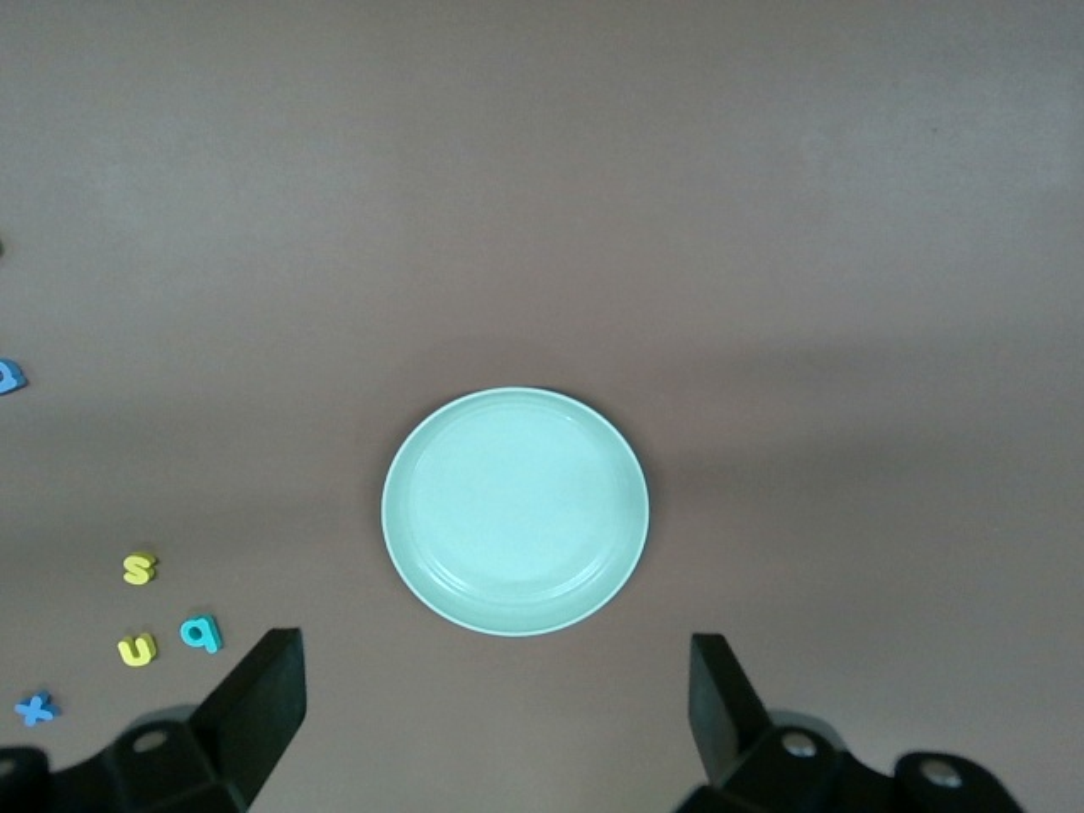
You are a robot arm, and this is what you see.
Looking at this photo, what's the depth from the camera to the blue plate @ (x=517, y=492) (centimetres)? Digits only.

50.8

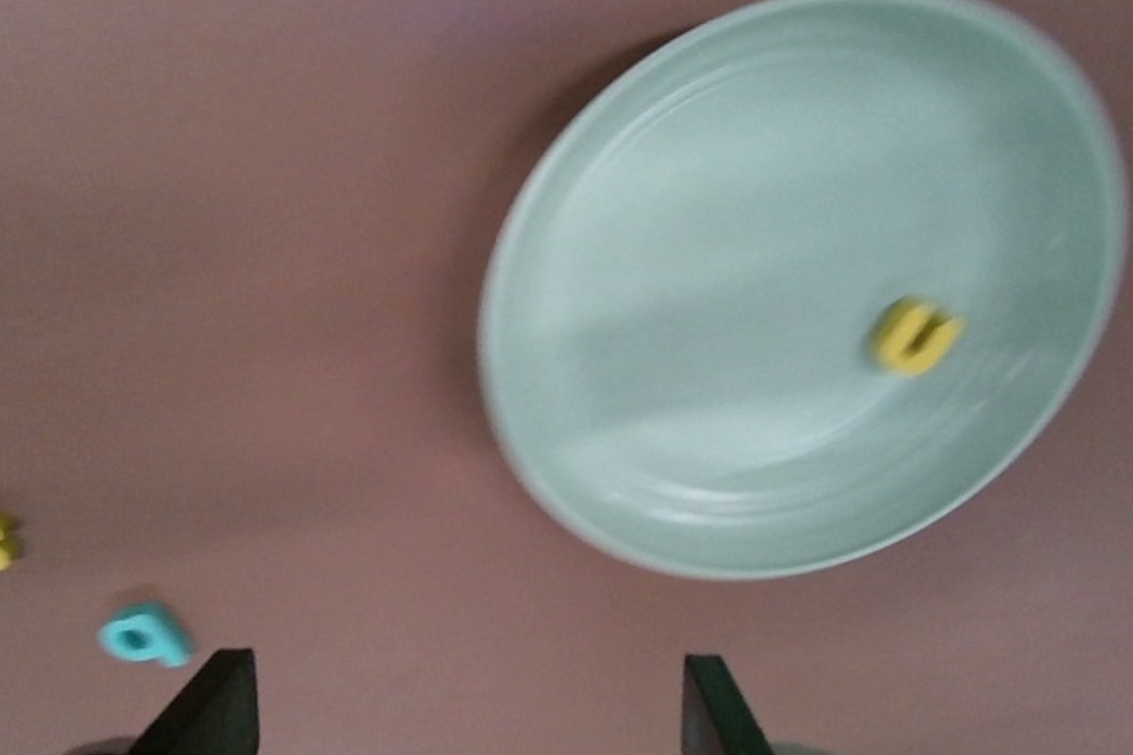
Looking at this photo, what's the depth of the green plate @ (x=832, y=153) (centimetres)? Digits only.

23.8

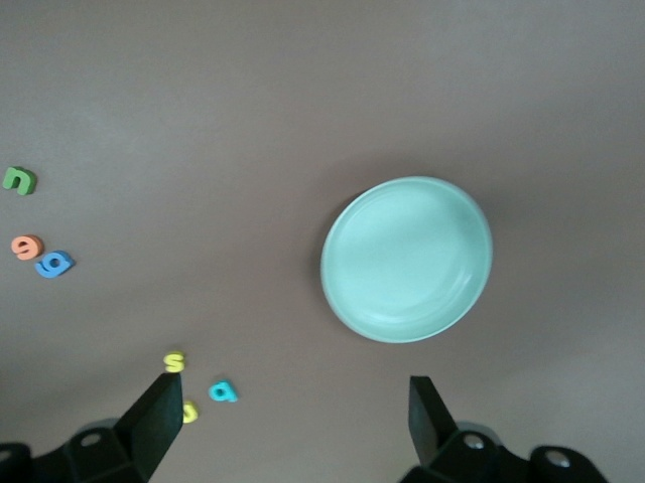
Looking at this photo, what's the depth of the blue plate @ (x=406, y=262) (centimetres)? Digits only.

46.9

